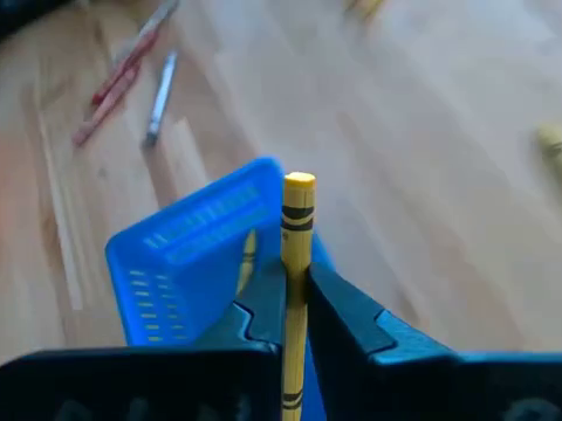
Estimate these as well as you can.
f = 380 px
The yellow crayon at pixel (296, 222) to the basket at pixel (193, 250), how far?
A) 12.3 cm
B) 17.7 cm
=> B) 17.7 cm
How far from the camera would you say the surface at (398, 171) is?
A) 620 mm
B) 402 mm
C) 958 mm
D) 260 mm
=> D) 260 mm
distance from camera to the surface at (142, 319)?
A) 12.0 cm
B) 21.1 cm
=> B) 21.1 cm
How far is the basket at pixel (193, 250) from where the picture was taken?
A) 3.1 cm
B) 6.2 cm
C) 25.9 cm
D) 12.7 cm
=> C) 25.9 cm
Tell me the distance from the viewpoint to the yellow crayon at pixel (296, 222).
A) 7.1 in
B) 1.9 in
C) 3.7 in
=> C) 3.7 in
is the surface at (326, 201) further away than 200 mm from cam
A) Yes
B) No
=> A) Yes
